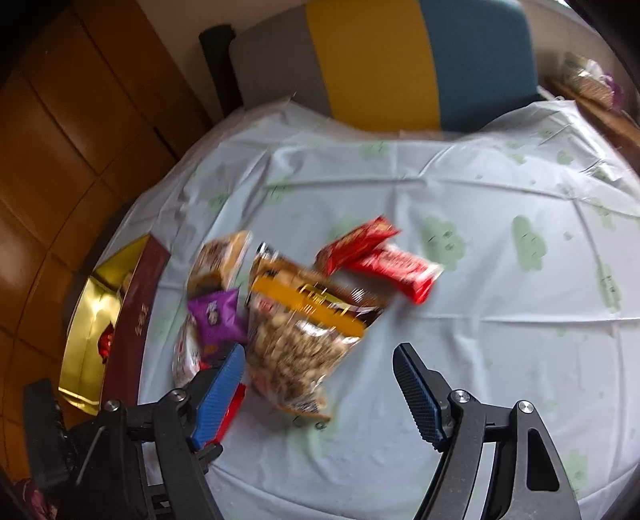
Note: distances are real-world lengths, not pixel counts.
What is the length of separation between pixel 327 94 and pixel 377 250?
2.540 ft

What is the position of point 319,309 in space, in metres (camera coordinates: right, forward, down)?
(0.001, 0.147, 0.018)

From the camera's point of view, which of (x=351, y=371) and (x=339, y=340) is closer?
(x=339, y=340)

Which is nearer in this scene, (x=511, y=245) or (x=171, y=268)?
(x=511, y=245)

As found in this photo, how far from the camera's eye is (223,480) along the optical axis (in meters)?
0.15

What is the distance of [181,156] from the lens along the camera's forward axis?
106.8 cm

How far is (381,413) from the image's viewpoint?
0.15 metres

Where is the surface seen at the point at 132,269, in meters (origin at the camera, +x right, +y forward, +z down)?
(-0.353, 0.370, -0.020)

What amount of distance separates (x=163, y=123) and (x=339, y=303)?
1.38 metres

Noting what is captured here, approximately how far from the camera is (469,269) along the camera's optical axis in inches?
7.39

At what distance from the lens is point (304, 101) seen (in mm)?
722

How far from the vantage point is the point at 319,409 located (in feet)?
0.50

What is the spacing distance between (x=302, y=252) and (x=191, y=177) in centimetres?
36.9

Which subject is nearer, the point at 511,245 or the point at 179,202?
the point at 511,245

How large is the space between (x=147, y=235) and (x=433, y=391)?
1.311ft

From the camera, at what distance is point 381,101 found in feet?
2.09

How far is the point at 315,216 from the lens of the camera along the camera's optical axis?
0.27 m

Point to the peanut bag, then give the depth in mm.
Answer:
(296, 344), 142 mm
